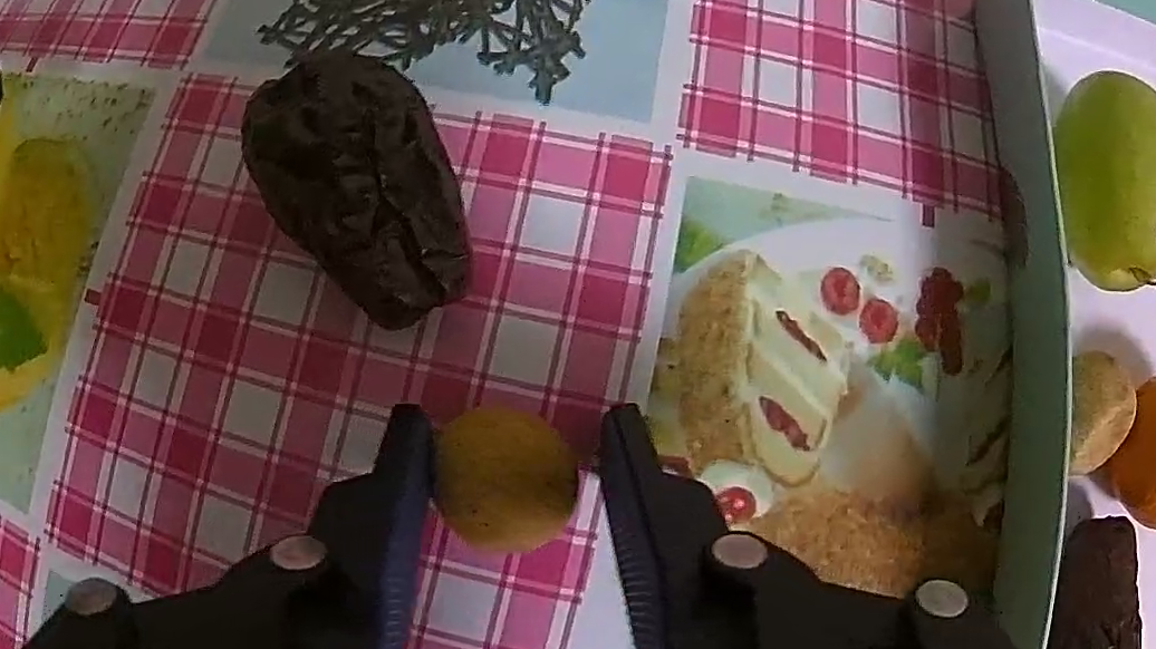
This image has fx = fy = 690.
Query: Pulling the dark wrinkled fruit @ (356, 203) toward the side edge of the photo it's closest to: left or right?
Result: Left
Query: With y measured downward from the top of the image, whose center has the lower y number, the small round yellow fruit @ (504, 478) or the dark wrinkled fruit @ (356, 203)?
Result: The dark wrinkled fruit
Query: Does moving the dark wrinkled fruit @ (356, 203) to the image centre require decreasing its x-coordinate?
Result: No
